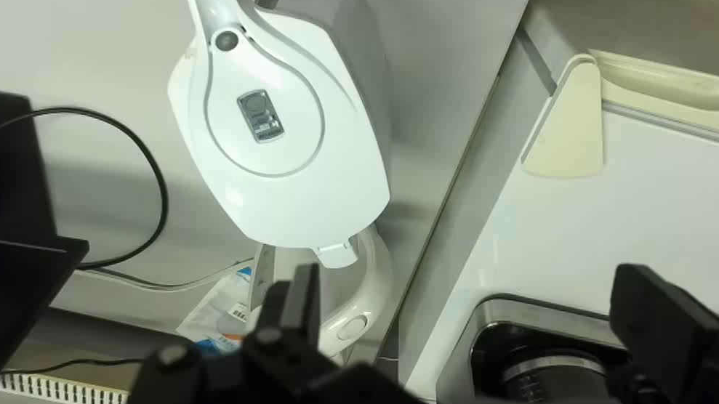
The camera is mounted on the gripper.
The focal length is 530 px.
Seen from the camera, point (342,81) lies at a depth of 36 centimetres.
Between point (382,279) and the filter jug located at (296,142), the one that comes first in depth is the filter jug located at (296,142).
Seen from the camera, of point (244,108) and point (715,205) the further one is point (715,205).
